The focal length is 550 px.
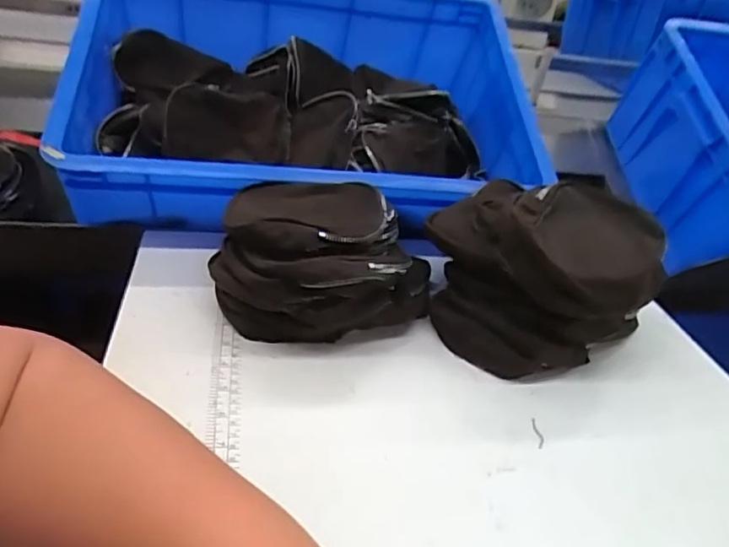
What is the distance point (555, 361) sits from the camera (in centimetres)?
46.1

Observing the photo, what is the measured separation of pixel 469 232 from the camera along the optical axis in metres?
0.508

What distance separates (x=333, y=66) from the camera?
773 mm

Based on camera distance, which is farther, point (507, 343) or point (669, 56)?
point (669, 56)

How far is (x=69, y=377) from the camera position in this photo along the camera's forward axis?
0.287 m

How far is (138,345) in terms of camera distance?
1.422 ft

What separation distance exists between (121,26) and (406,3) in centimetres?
38.1

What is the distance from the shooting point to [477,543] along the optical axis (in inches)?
13.43

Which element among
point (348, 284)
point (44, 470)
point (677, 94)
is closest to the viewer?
point (44, 470)

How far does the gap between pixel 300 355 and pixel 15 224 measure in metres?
0.334

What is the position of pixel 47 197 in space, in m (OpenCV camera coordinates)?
(-0.397, -0.095, 0.694)

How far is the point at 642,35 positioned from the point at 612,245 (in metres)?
0.846

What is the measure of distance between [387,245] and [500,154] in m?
0.267

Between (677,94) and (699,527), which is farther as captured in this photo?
(677,94)

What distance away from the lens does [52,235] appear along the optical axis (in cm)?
56.4

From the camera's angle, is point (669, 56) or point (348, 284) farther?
point (669, 56)

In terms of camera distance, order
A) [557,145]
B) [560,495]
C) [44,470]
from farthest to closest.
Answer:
[557,145], [560,495], [44,470]

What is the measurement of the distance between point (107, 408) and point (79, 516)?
5.1 centimetres

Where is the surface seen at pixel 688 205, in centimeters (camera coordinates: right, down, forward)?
(46.5, -9.8, 79.7)

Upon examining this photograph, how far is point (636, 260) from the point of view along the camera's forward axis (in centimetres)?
46.9

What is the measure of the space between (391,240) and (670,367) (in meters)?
0.274

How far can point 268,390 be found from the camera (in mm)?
409

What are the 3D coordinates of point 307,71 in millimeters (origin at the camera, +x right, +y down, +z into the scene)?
(-81, -286, 783)
